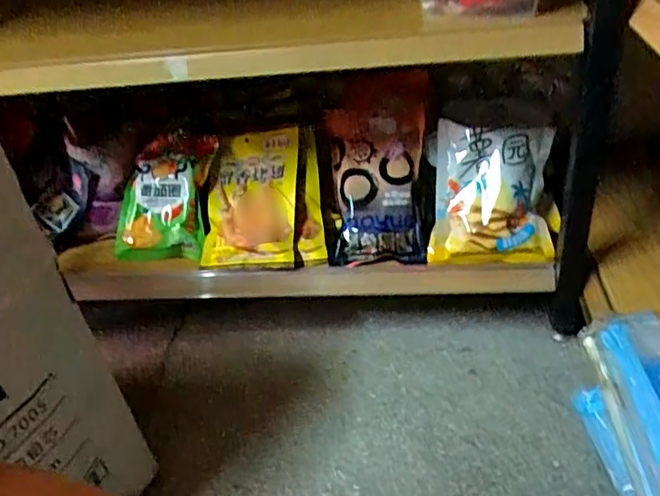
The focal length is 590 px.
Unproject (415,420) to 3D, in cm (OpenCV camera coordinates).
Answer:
(11.5, 23.2, 79.7)

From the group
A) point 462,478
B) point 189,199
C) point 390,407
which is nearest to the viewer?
point 462,478

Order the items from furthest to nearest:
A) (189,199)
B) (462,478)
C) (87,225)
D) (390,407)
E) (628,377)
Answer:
(87,225), (189,199), (390,407), (462,478), (628,377)

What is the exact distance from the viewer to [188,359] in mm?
987

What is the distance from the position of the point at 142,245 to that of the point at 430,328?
466 millimetres

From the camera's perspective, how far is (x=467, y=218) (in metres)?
0.86

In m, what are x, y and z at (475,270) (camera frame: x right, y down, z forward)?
(0.204, 0.031, 0.836)

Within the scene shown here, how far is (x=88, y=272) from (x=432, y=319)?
0.56 metres

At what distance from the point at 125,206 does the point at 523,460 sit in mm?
676

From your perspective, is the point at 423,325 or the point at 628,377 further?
the point at 423,325

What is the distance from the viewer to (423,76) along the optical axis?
2.737 feet

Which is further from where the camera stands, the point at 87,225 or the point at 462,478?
the point at 87,225

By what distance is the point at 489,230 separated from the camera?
0.83m

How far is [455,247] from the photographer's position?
2.763 ft

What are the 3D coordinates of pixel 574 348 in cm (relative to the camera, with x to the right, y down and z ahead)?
(35.8, 14.6, 86.9)

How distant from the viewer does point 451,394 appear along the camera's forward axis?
0.83 meters

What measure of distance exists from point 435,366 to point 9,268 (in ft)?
1.88

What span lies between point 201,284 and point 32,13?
0.44 metres

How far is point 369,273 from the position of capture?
0.87 metres

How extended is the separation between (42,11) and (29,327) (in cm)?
34.7

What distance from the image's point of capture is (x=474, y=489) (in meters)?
0.71

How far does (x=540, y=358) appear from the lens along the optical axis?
870 mm
